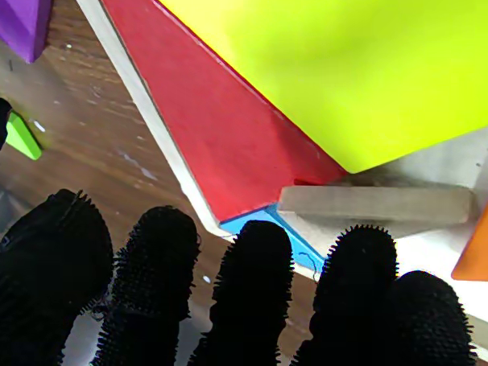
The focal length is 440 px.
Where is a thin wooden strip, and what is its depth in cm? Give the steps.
Position in the image: (375, 203)
Edges: (279, 205), (473, 205)
Apparent span = 473 − 279 = 194 px
Actual span ≈ 5.3 cm
Distance = focal length × actual span ÷ apparent span = 440 × 5.3 ÷ 194 = 12.0 cm
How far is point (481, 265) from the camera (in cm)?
11.4
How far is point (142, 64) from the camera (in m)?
0.14
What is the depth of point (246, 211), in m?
0.18
